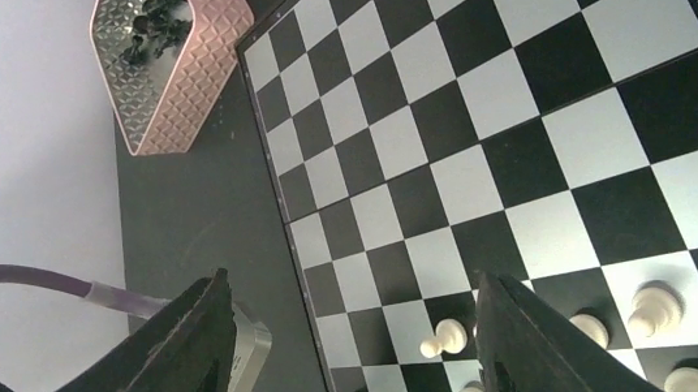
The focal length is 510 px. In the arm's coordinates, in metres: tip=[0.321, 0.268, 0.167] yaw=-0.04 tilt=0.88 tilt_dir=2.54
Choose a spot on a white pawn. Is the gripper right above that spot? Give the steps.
White pawn: at (451, 335)
Going straight down, the gripper lands at: (617, 204)
Offset right in the picture ≈ -0.071 m
Offset up in the picture ≈ -0.072 m
Picture right, in the arm's axes = (cos(yaw), sin(yaw)) = (cos(-0.04), sin(-0.04)) = (0.999, -0.040)
Picture up, in the arm's axes = (-sin(yaw), cos(yaw)) = (0.040, 0.999)
Move = offset right × picture right + offset up × picture up = -0.071 × (0.999, -0.040) + (-0.072) × (0.040, 0.999) = (-0.074, -0.069) m
New position = tip + move = (0.321, 0.268) + (-0.074, -0.069) = (0.247, 0.199) m
Length of the move = √((-0.074)² + (-0.069)²) = 0.101 m
Lined up (within 0.02 m)? 0.101 ≥ 0.02, so no
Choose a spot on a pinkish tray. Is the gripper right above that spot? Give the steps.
Pinkish tray: at (164, 98)
Going straight down, the gripper lands at: (617, 204)
Offset right in the picture ≈ -0.322 m
Offset up in the picture ≈ 0.046 m
Picture right, in the arm's axes = (cos(yaw), sin(yaw)) = (cos(-0.04), sin(-0.04)) = (0.999, -0.040)
Picture up, in the arm's axes = (-sin(yaw), cos(yaw)) = (0.040, 0.999)
Move = offset right × picture right + offset up × picture up = -0.322 × (0.999, -0.040) + 0.046 × (0.040, 0.999) = (-0.320, 0.059) m
New position = tip + move = (0.321, 0.268) + (-0.320, 0.059) = (0.001, 0.327) m
Length of the move = √((-0.320)² + 0.059²) = 0.325 m
Lined up (within 0.02 m)? 0.325 ≥ 0.02, so no
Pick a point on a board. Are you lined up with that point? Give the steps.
Board: at (508, 81)
Going straight down, the gripper lands at: (617, 204)
Offset right in the picture ≈ -0.045 m
Offset up in the picture ≈ 0.048 m
Picture right, in the arm's axes = (cos(yaw), sin(yaw)) = (cos(-0.04), sin(-0.04)) = (0.999, -0.040)
Picture up, in the arm's axes = (-sin(yaw), cos(yaw)) = (0.040, 0.999)
Move = offset right × picture right + offset up × picture up = -0.045 × (0.999, -0.040) + 0.048 × (0.040, 0.999) = (-0.043, 0.050) m
New position = tip + move = (0.321, 0.268) + (-0.043, 0.050) = (0.278, 0.318) m
Length of the move = √((-0.043)² + 0.050²) = 0.066 m
Lined up (within 0.02 m)? 0.066 ≥ 0.02, so no
